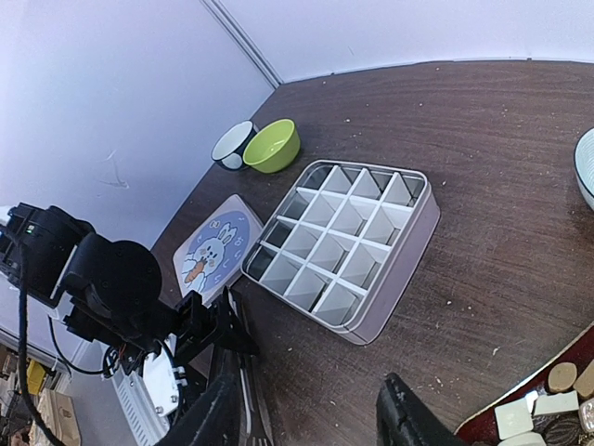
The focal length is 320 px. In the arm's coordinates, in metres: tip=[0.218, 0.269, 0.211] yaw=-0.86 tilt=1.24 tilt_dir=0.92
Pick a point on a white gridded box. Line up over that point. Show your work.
White gridded box: pixel (330, 245)
Going straight down, the gripper lands at: (430, 423)
Offset right in the image ≈ -0.061 m
Offset up in the image ≈ 0.196 m
Image right, in the arm's axes = (cos(yaw), sin(yaw)) = (cos(-0.86), sin(-0.86)) = (0.652, -0.758)
Image up, in the arm's axes = (-sin(yaw), cos(yaw)) = (0.758, 0.652)
Move = offset right × image right + offset up × image up = -0.061 × (0.652, -0.758) + 0.196 × (0.758, 0.652) = (0.109, 0.174) m
Target = tip + move = (0.218, 0.269) + (0.109, 0.174) = (0.327, 0.443) m
Distance to move = √(0.109² + 0.174²) = 0.205 m
Lined up before moving (within 0.02 m)? 0.205 ≥ 0.02, so no
